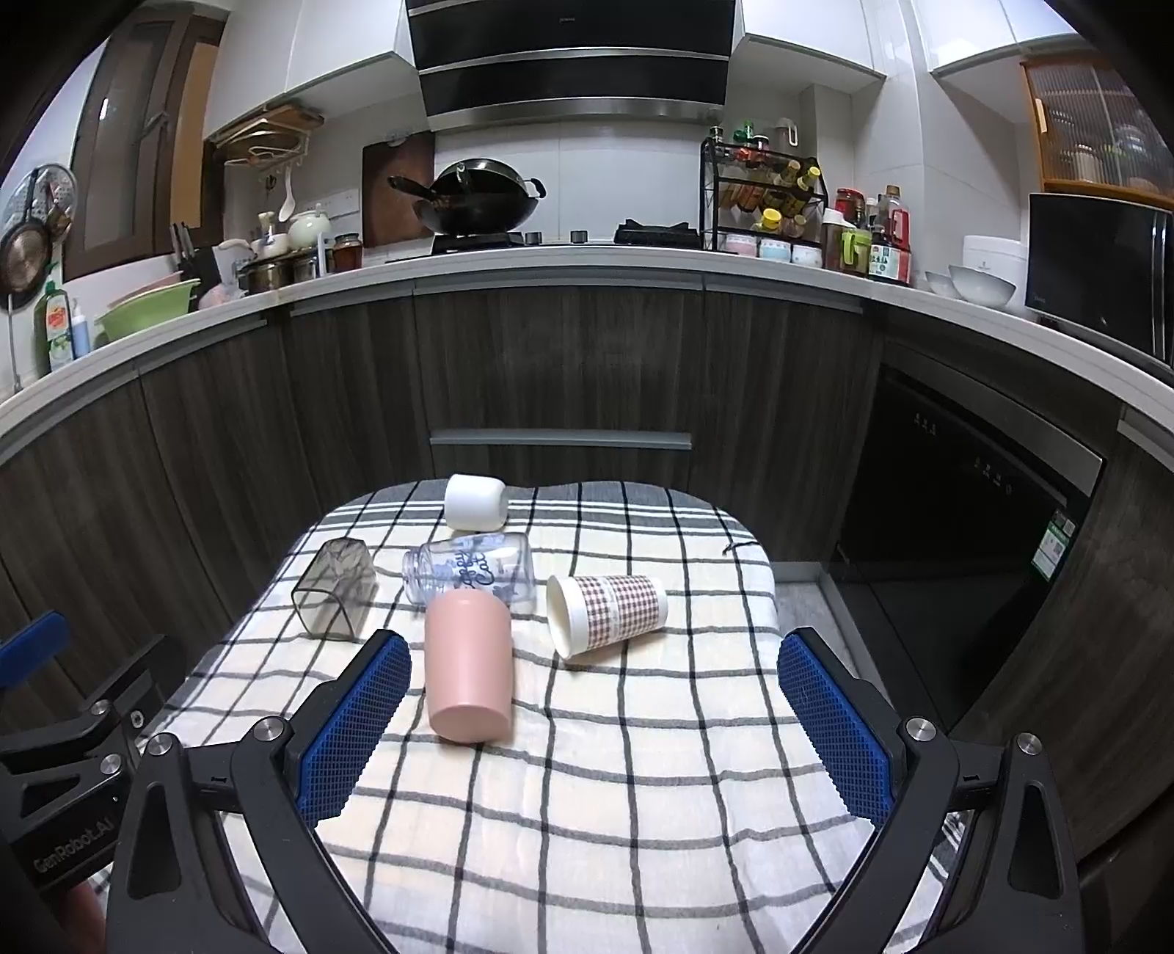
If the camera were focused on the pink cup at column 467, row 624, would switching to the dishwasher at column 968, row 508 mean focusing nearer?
No.
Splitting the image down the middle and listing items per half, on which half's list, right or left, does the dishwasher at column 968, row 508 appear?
Right.
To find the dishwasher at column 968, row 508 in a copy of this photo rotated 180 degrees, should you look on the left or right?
Left.
